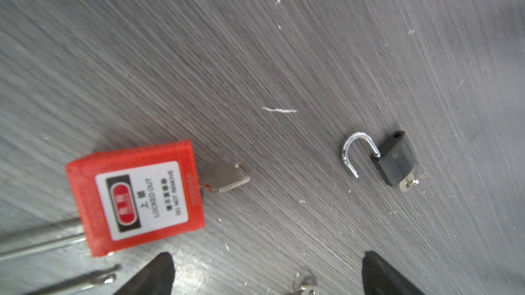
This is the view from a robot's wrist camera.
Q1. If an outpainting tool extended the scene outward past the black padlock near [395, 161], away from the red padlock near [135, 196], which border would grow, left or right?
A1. right

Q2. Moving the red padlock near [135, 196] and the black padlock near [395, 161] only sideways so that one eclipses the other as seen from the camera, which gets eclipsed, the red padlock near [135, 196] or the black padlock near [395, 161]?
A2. the black padlock

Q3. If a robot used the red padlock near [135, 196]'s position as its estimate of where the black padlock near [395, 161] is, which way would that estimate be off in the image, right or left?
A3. left

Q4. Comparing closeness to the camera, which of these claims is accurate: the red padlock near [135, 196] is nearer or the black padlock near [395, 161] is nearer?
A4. the red padlock is nearer

